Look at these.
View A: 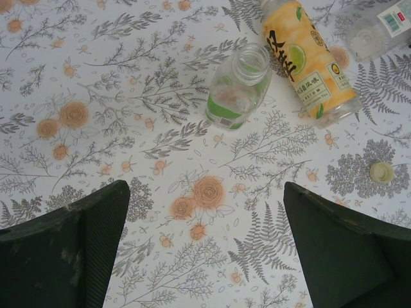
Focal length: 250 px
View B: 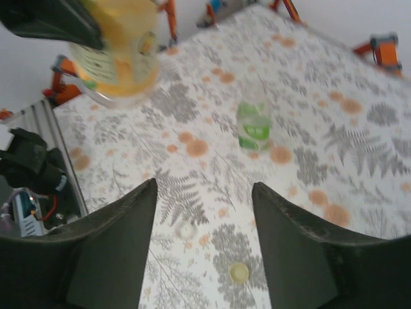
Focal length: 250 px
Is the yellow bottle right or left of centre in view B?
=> left
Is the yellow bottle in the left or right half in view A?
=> right
